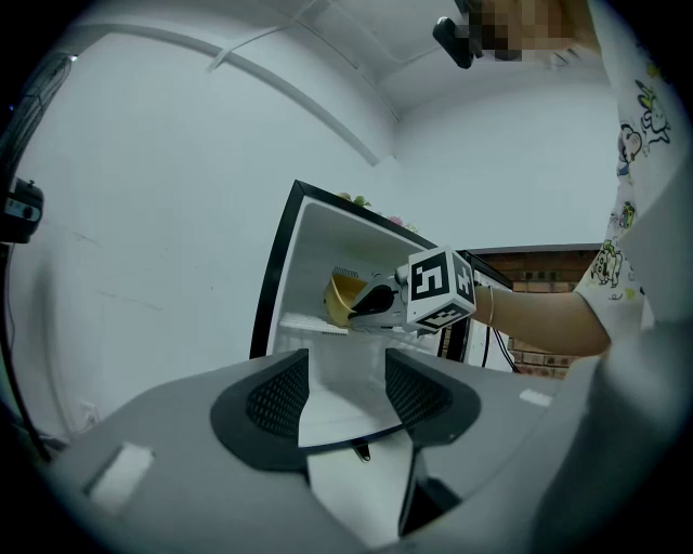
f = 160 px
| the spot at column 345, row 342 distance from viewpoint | 47.1 centimeters |
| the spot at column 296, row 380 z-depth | 8.3 centimeters |
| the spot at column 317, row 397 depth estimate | 36.0 centimeters |
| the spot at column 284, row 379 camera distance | 7.2 centimeters |
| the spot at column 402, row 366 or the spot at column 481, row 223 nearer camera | the spot at column 402, row 366 |
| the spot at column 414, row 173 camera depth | 107.8 centimeters |
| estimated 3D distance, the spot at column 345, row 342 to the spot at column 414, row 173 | 125.1 centimeters |
